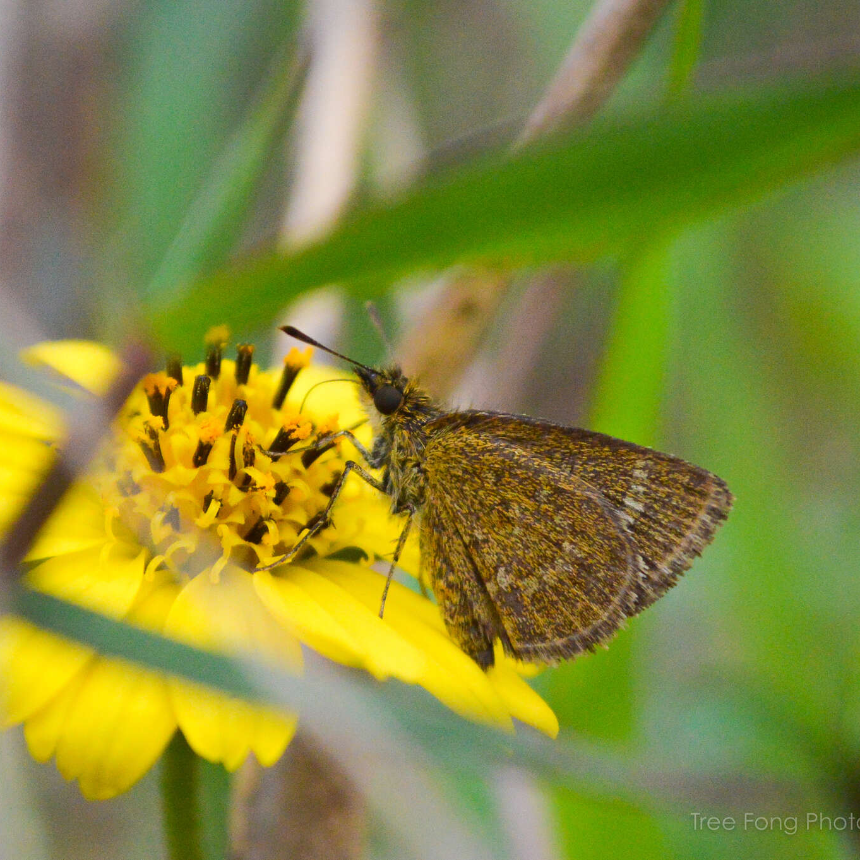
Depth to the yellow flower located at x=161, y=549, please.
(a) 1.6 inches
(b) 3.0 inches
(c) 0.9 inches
a
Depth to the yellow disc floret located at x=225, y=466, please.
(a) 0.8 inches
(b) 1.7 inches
b
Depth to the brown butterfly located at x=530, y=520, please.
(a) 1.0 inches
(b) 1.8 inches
b
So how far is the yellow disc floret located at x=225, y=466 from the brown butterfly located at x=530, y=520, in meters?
0.013 meters
